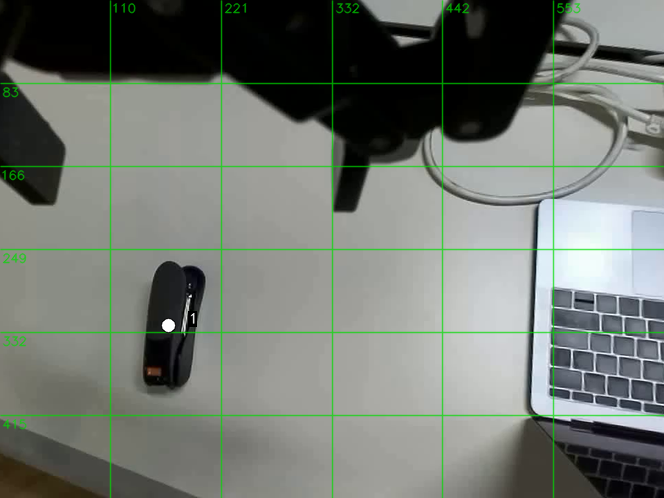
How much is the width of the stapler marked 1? 0.053 metres.
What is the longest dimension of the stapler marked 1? 0.125 metres.
